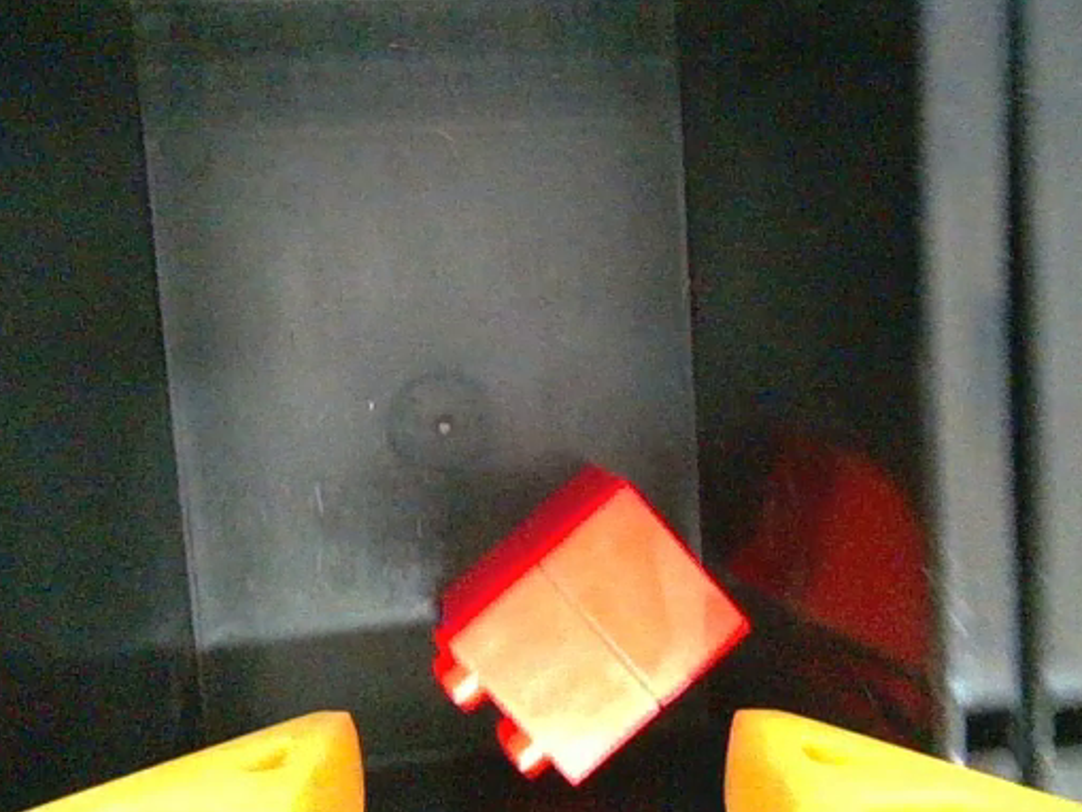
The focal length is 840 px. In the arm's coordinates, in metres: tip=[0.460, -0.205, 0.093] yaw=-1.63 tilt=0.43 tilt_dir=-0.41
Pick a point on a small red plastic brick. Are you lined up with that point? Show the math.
Small red plastic brick: at (583, 626)
Where the gripper would land: (506, 658)
Error right in the image ≈ 0.013 m
Error up in the image ≈ 0.005 m
Image right, in the arm's axes = (cos(yaw), sin(yaw)) = (cos(-1.63), sin(-1.63)) = (-0.059, -0.998)
Image up, in the arm's axes = (-sin(yaw), cos(yaw)) = (0.998, -0.059)
Move = error right × image right + error up × image up = 0.013 × (-0.059, -0.998) + 0.005 × (0.998, -0.059) = (0.004, -0.013) m
Target = tip + move = (0.460, -0.205) + (0.004, -0.013) = (0.464, -0.218) m
Distance to move = √(0.004² + (-0.013)²) = 0.014 m
Lined up (within 0.02 m)? 0.014 < 0.02, so yes
